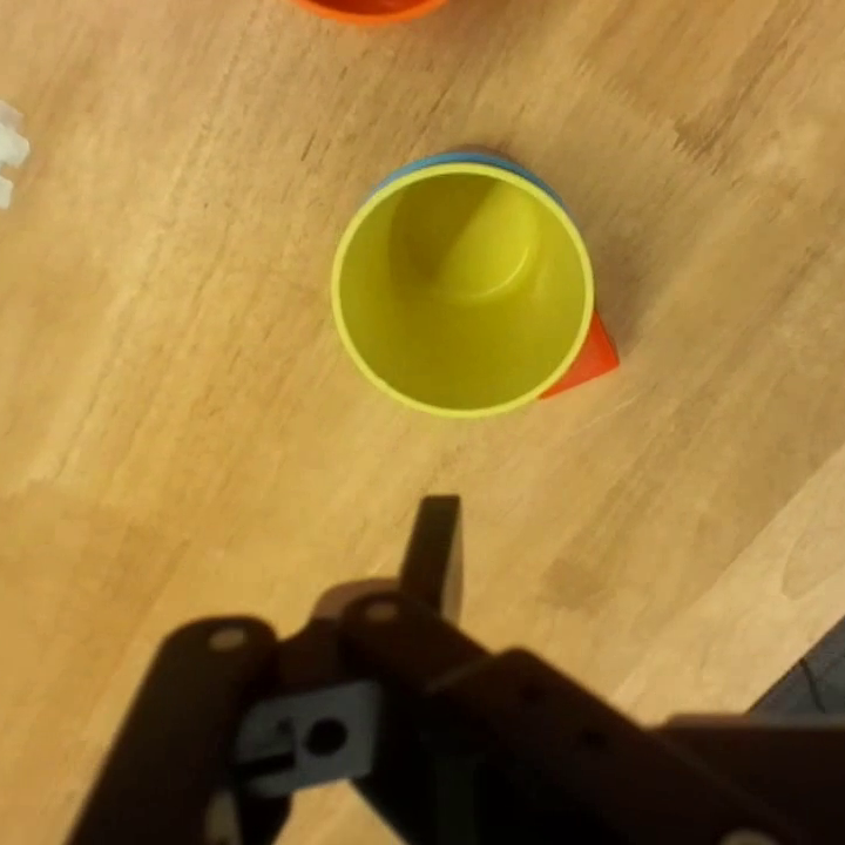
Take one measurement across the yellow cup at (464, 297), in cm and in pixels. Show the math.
True span ≈ 8.2 cm
Edges: (419, 162), (502, 412)
Apparent span = √((502 − 419)² + (412 − 162)²) = 263 px
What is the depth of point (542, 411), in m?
0.390
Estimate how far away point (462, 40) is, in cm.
32.1
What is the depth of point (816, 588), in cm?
44.0
